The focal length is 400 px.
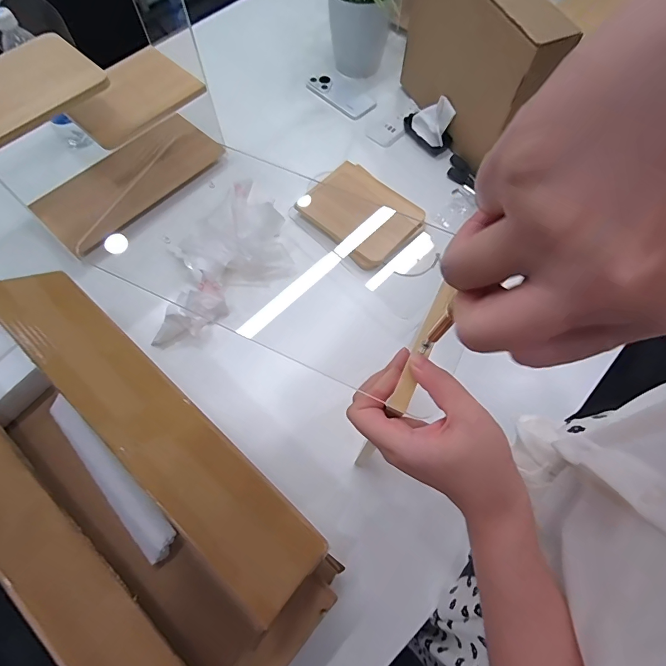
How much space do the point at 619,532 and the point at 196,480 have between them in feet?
1.189

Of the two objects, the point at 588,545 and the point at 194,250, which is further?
the point at 194,250

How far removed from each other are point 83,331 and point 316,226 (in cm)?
39.1

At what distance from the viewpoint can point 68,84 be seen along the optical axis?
1.771ft

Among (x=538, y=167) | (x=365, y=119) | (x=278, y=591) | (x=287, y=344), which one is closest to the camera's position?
(x=538, y=167)

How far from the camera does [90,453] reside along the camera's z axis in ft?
1.544

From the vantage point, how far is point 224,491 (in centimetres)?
42.2

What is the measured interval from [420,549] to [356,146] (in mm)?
716

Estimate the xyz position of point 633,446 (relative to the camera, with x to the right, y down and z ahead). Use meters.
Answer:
(0.199, 0.075, 0.266)

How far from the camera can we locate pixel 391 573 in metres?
0.501

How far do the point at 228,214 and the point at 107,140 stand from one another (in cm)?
20.4

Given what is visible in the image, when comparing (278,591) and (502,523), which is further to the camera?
(278,591)

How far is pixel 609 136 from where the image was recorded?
9.6cm

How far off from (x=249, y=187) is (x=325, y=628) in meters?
0.676

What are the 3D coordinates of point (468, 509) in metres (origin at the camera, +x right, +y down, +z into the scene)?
(0.087, 0.114, 0.259)

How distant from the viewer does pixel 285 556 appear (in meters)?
0.396

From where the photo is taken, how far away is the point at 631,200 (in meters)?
0.098

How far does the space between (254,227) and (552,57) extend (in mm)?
479

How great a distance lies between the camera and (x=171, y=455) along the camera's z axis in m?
0.427

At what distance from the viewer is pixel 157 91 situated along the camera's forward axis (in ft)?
2.111

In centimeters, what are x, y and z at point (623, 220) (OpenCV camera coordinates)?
(7.2, -2.8, 9.9)

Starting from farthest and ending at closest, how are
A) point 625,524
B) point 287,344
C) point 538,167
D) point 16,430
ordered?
point 287,344 > point 16,430 > point 625,524 > point 538,167

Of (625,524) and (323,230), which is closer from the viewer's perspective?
(625,524)
